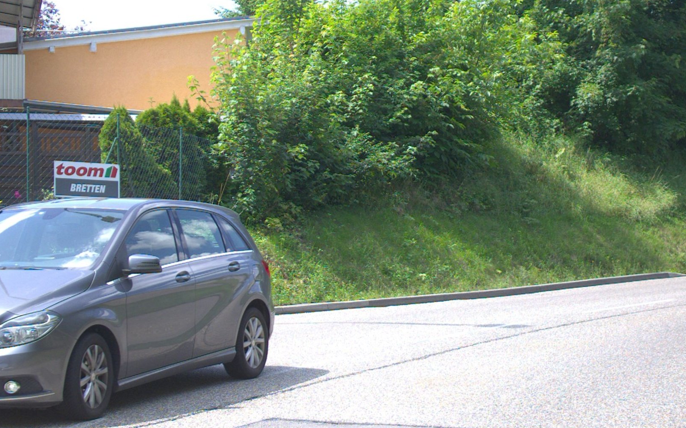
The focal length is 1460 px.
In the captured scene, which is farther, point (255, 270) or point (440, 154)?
point (440, 154)

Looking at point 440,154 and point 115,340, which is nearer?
point 115,340

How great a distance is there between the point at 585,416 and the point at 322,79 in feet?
50.3

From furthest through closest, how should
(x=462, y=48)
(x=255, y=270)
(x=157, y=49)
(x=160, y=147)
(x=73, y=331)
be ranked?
1. (x=157, y=49)
2. (x=462, y=48)
3. (x=160, y=147)
4. (x=255, y=270)
5. (x=73, y=331)

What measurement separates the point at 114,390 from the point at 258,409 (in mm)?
1127

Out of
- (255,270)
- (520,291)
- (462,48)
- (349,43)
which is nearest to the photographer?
(255,270)

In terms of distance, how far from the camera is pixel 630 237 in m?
31.7

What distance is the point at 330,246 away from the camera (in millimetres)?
23668

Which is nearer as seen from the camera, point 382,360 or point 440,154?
point 382,360

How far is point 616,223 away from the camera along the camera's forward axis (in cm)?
3214

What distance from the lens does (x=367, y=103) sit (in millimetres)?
27071

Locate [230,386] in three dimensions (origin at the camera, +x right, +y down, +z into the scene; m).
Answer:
(-0.93, 1.42, 12.02)

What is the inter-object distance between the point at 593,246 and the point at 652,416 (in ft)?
66.3

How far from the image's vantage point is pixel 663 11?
4173 cm

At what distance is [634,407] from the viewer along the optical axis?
10.7 m

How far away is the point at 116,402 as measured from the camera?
10212mm

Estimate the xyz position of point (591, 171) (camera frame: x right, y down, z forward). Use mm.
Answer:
(5797, -991, 34093)

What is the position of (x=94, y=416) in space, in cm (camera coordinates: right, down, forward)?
(-176, 143, 1032)

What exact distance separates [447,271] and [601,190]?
29.5 feet

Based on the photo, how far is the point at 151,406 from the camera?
425 inches

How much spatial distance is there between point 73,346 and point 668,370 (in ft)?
18.6

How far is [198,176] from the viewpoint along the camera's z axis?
2301 centimetres

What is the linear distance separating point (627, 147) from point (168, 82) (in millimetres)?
11694
